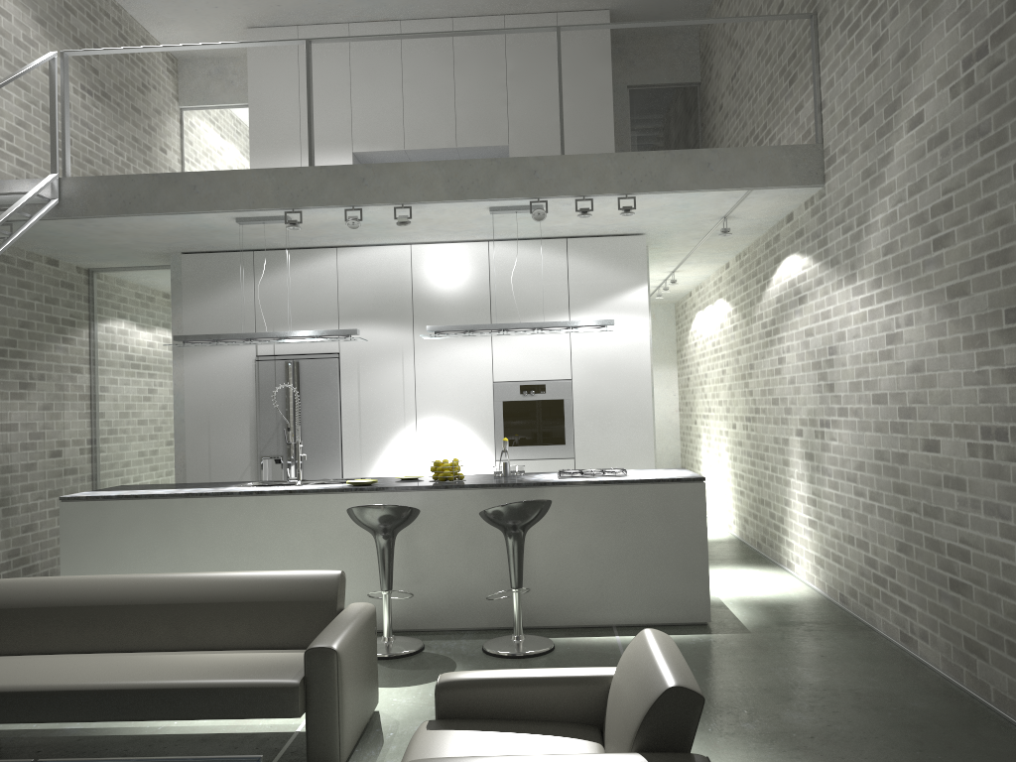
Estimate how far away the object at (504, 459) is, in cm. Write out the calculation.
Edge pixels: (505, 437), (504, 476)
True size ~ 29.4 cm
Size in pixels = sqrt((505 - 504)**2 + (476 - 437)**2) = 39 px
Focal length ~ 880 px
Distance = focal length * true size / size in pixels = 880 * 29.4 / 39 = 663.4 cm
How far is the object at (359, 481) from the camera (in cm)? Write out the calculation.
Edge pixels: (346, 482), (377, 481)
True size ~ 21.7 cm
Size in pixels = sqrt((377 - 346)**2 + (482 - 481)**2) = 31 px
Distance = focal length * true size / size in pixels = 880 * 21.7 / 31 = 616.0 cm
